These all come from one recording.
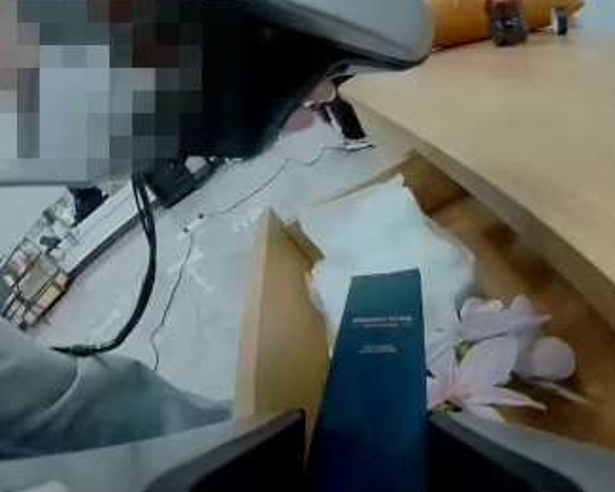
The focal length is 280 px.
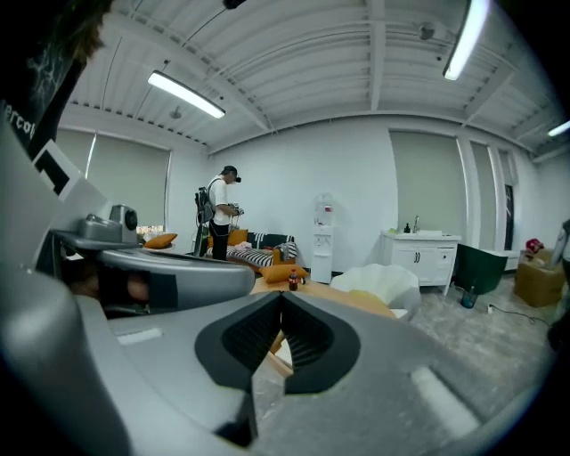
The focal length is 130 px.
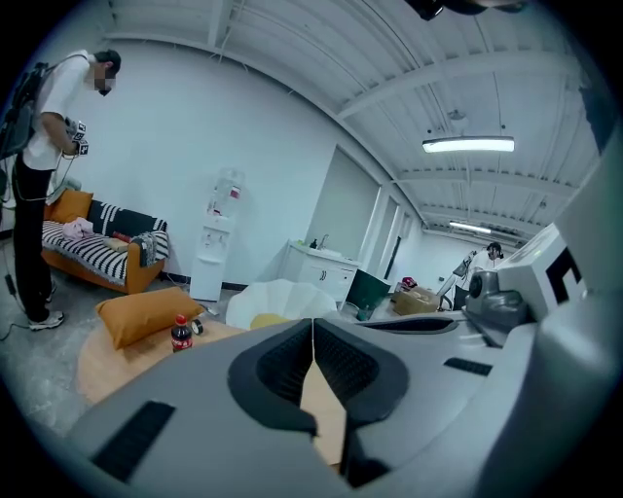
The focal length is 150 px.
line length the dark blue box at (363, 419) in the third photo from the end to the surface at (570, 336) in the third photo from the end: 133 millimeters
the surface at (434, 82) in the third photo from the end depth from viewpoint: 276 millimeters
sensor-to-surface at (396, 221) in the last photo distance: 3505 millimeters
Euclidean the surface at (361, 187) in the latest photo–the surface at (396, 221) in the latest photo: 1629 millimeters
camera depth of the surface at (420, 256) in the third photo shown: 4323 millimeters
